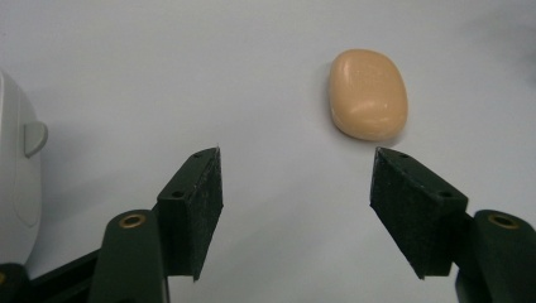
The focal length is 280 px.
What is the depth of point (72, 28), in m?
0.26
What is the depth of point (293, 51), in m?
0.26
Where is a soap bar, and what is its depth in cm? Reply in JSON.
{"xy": [368, 94], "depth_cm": 19.5}
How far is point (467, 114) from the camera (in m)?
0.22
